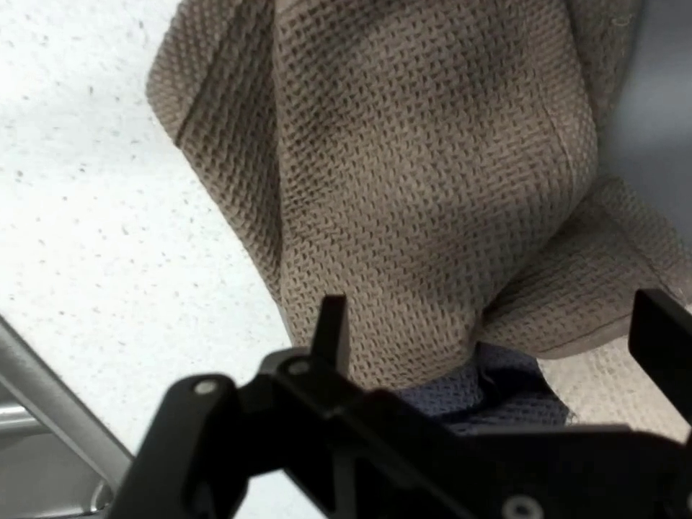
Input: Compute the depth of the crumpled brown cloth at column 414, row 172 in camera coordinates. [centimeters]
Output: ~20.0 cm
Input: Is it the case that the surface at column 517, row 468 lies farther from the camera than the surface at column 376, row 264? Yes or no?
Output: no
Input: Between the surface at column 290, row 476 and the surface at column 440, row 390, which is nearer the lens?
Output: the surface at column 290, row 476
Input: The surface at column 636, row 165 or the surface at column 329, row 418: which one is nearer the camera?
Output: the surface at column 329, row 418
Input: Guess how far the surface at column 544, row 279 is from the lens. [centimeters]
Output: ~21.5 cm
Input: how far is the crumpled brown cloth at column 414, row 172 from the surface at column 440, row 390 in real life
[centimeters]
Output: ~10.8 cm
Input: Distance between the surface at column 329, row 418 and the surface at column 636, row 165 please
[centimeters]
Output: ~19.5 cm
